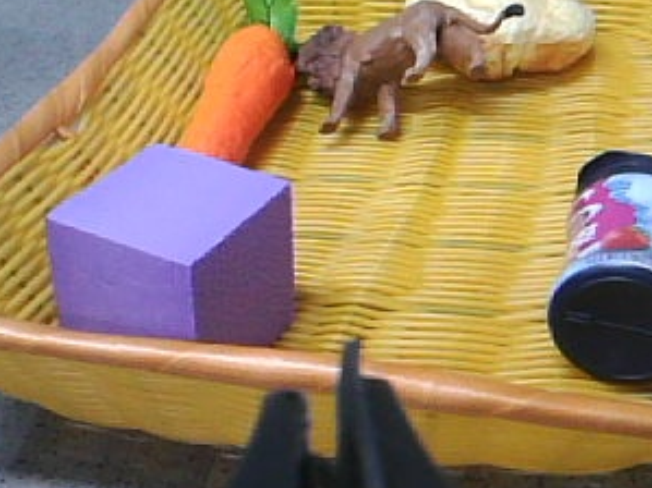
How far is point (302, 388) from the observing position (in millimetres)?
290

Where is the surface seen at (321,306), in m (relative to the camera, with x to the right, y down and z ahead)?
(-0.002, 0.023, 0.407)

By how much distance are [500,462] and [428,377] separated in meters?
0.057

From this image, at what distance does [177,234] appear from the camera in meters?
0.341

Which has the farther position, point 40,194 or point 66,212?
point 40,194

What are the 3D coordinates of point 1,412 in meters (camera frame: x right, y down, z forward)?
(-0.114, 0.059, 0.381)

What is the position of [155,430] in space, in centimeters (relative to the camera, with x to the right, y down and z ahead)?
(-5.5, 5.9, 34.8)

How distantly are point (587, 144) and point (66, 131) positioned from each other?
23.6 cm

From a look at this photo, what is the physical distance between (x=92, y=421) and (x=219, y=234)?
75 millimetres

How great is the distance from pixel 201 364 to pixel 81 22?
1.478 feet

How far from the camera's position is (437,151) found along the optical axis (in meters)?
0.505

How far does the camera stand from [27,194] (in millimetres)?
409

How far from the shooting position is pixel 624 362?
35.4 centimetres

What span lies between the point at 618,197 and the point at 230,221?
137 millimetres

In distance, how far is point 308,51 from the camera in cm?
54.0

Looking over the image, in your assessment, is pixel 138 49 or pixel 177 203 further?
pixel 138 49

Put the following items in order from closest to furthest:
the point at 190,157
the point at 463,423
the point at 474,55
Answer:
the point at 463,423
the point at 190,157
the point at 474,55

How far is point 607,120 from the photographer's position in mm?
515

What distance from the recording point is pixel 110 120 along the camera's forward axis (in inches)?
18.43

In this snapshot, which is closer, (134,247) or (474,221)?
(134,247)

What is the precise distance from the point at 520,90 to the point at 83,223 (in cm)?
27.6

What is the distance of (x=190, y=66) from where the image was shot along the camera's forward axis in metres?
0.528

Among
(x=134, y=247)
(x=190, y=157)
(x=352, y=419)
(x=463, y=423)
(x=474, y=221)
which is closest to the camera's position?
(x=352, y=419)
